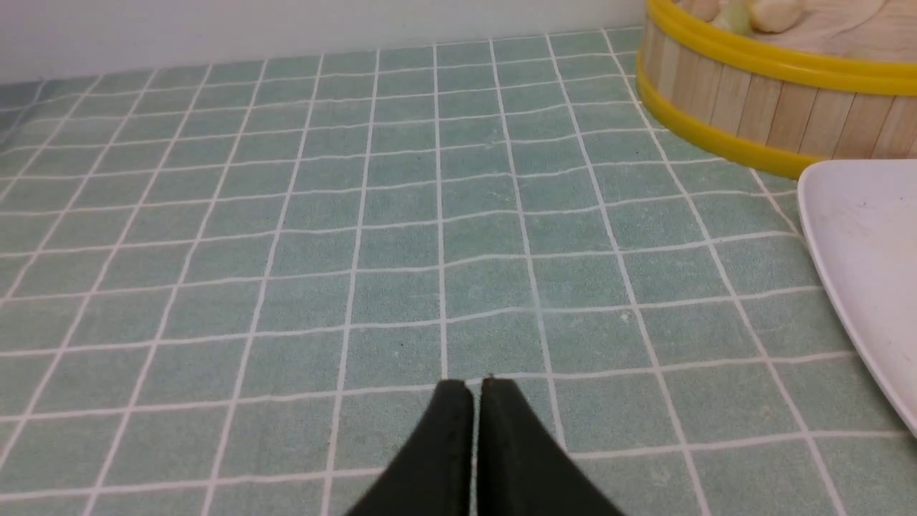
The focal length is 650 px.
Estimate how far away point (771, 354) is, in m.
0.29
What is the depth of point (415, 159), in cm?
42.7
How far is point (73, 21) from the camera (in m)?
0.53
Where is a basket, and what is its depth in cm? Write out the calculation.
Position in the image: (781, 108)
Opposite edges: (758, 168), (788, 50)
Apparent span = √((788 − 758)² + (168 − 50)²) = 122 px
Actual span ≈ 7.0 cm
Depth = focal length × actual span / apparent span = 650 × 7.0 / 122 = 37.3 cm
